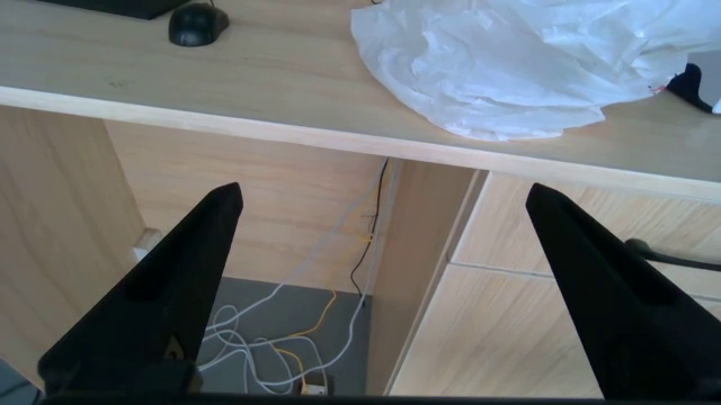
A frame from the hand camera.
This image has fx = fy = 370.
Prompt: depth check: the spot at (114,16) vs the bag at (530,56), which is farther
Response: The spot at (114,16)

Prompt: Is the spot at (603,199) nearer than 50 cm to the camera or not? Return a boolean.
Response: True

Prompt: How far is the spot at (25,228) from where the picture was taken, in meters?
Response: 0.715 m

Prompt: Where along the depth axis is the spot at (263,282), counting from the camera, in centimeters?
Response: 122.7 cm

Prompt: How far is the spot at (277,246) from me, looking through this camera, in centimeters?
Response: 111.8 cm

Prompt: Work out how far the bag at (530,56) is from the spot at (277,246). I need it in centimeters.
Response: 95.5 cm

